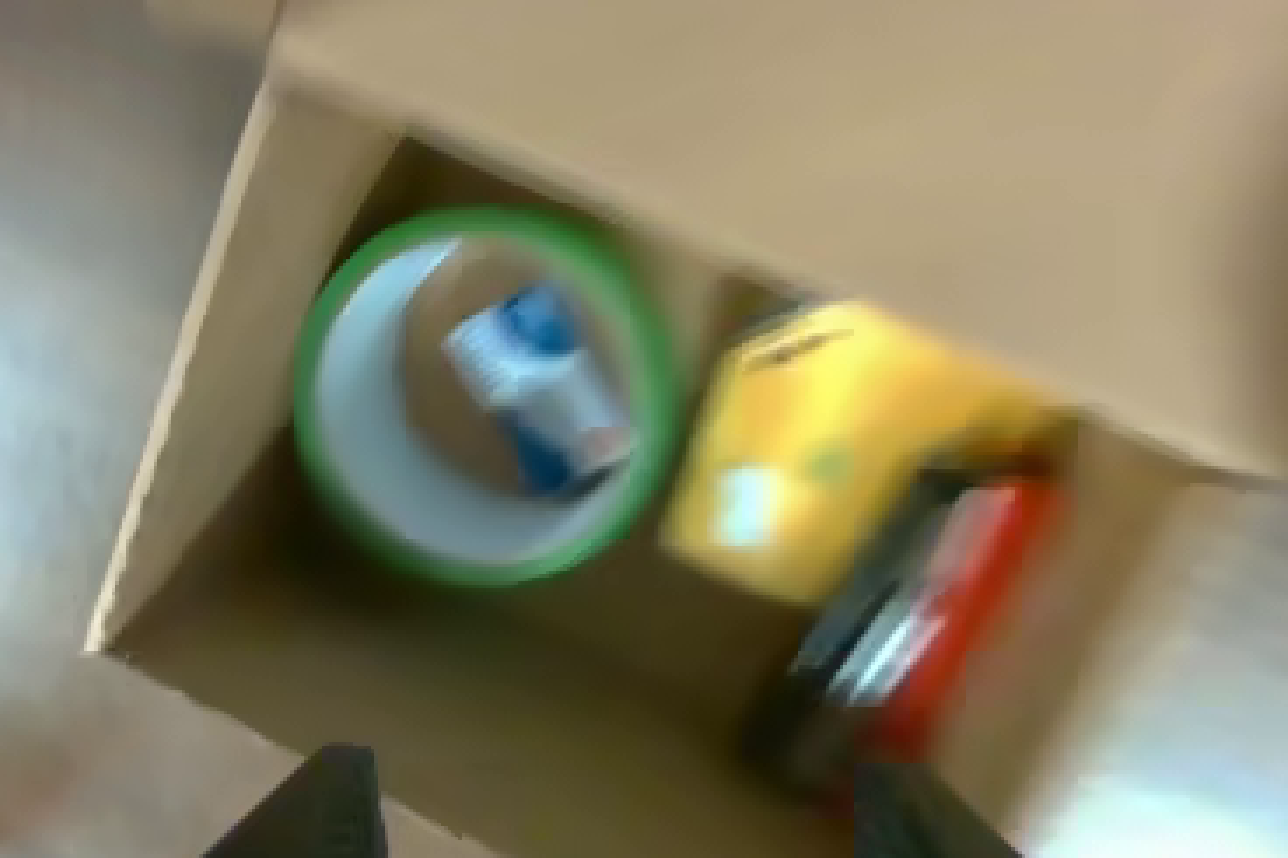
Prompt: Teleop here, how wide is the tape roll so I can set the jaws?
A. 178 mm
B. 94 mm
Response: B

